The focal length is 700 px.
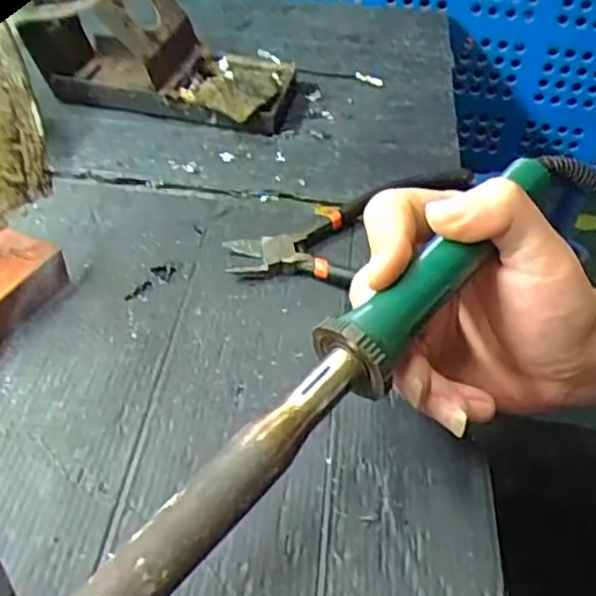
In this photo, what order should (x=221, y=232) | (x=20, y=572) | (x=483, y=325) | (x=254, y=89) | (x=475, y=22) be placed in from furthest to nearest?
(x=475, y=22), (x=254, y=89), (x=221, y=232), (x=483, y=325), (x=20, y=572)

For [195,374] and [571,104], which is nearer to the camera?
[195,374]

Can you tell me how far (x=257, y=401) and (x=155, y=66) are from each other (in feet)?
0.871

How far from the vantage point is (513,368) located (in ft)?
0.973

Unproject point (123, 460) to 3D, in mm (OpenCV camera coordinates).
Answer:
(-70, 66, 287)

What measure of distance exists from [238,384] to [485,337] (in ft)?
0.370

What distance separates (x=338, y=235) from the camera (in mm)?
391

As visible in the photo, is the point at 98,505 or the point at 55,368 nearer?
the point at 98,505

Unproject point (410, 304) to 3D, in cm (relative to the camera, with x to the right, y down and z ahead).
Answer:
(4.1, 0.2, 25.2)

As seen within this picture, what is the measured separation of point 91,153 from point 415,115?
22.7 centimetres

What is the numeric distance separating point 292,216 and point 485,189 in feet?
0.562

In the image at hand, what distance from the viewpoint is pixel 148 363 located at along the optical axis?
32.6 centimetres

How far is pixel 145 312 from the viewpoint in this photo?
34.9 cm

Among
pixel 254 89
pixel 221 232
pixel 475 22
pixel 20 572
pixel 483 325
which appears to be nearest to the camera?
pixel 20 572

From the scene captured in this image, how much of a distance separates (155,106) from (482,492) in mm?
337

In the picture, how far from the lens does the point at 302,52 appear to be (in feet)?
1.823

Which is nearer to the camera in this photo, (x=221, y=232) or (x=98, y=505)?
(x=98, y=505)

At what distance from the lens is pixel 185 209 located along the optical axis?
1.348 ft

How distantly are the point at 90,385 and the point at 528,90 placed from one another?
1.594 ft

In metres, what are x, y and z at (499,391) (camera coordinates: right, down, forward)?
(0.088, 0.041, 0.303)

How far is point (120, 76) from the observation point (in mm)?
540

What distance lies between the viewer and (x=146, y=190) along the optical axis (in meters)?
0.426

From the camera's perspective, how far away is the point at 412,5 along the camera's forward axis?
23.36 inches
